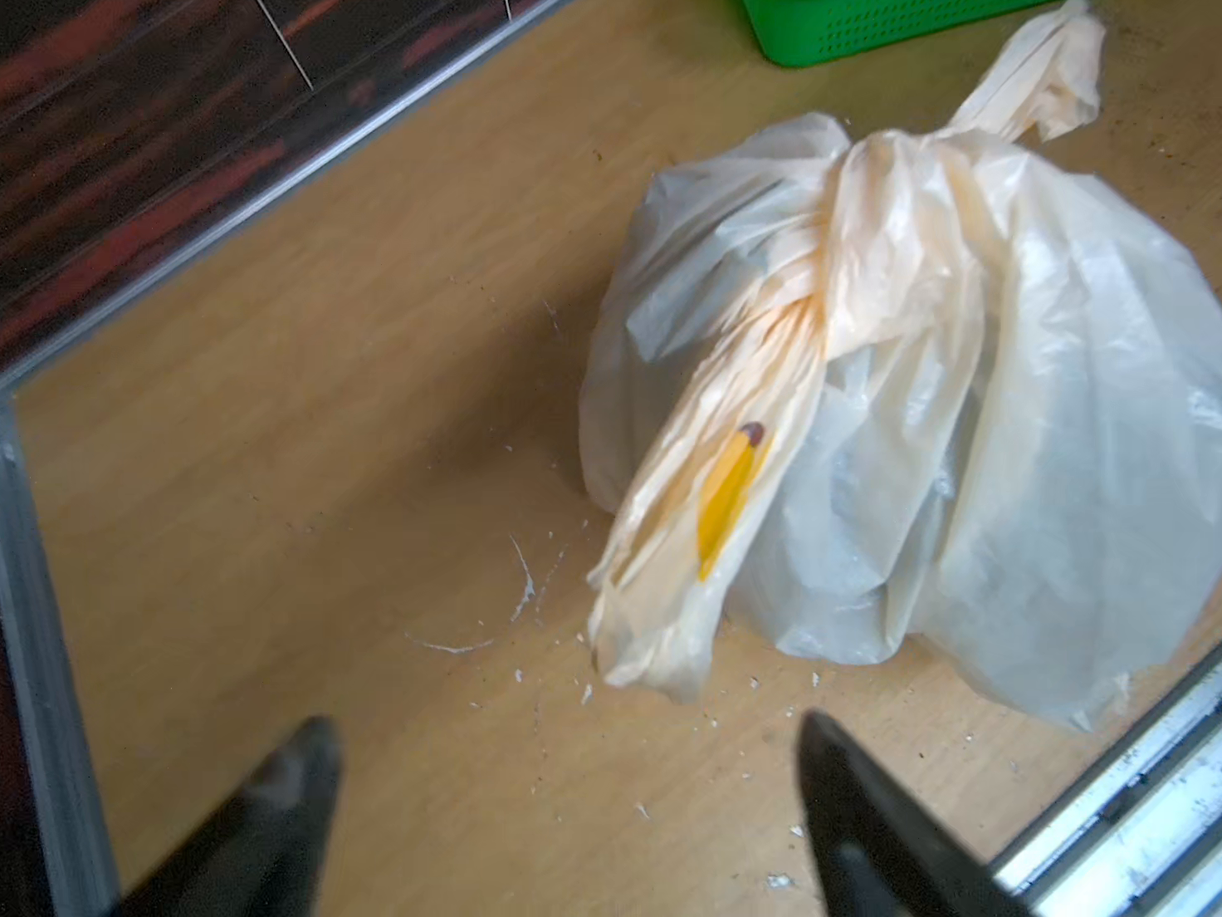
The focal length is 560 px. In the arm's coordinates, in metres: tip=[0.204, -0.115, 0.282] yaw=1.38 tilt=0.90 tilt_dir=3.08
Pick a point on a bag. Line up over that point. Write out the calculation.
Bag: pixel (914, 399)
Going straight down, the gripper lands at: (627, 708)
Gap right in the image: about 0.086 m
Gap up in the image: about 0.070 m
Image right, in the arm's axes = (cos(yaw), sin(yaw)) = (cos(1.38), sin(1.38)) = (0.190, 0.982)
Image up, in the arm's axes = (-sin(yaw), cos(yaw)) = (-0.982, 0.190)
Move = gap right * image right + gap up * image up = 0.086 * (0.190, 0.982) + 0.070 * (-0.982, 0.190) = (-0.052, 0.098) m
New position = tip + move = (0.204, -0.115) + (-0.052, 0.098) = (0.152, -0.017) m
Length of the move = sqrt((-0.052)^2 + 0.098^2) = 0.111 m
Lined up to begin with (within 0.02 m)? 0.111 >= 0.02, so no
